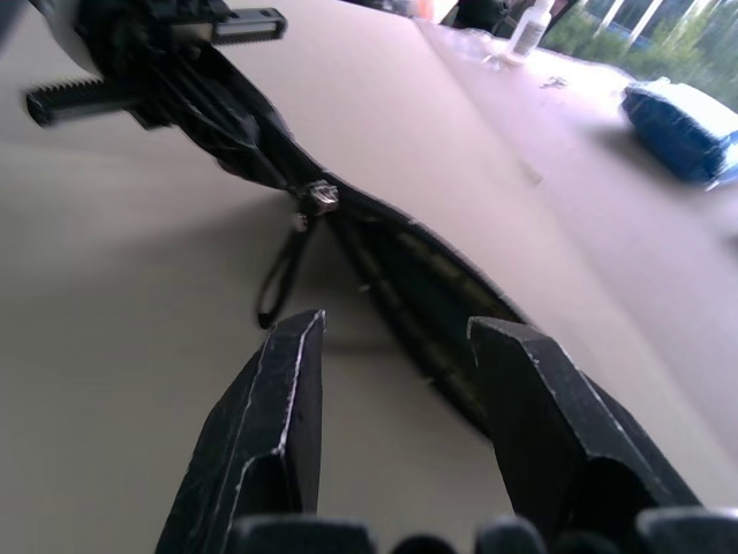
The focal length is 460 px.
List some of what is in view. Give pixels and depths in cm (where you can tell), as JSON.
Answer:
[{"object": "zipper slider", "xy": [318, 195], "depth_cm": 17.4}, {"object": "black pull cord", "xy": [280, 277]}]

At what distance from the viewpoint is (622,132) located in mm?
579

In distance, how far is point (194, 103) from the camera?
18.5 cm

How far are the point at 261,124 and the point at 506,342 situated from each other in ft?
0.50

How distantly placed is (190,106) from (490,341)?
0.514ft

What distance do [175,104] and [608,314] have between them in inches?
11.24

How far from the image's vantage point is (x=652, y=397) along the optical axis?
10.32 inches

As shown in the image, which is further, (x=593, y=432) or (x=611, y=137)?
(x=611, y=137)

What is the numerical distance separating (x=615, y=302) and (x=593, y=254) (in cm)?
4.9

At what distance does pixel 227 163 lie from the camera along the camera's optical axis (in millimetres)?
200

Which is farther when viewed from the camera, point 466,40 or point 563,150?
point 466,40

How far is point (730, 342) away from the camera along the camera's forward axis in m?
0.32

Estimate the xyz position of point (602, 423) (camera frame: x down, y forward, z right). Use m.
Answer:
(0.020, 0.062, 0.033)

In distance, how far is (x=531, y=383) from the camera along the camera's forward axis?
7.2 cm

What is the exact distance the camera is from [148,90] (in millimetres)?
191

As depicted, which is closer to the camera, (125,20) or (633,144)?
(125,20)

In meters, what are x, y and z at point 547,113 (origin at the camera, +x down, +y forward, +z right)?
(-0.197, 0.546, 0.223)

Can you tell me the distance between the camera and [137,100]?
191mm
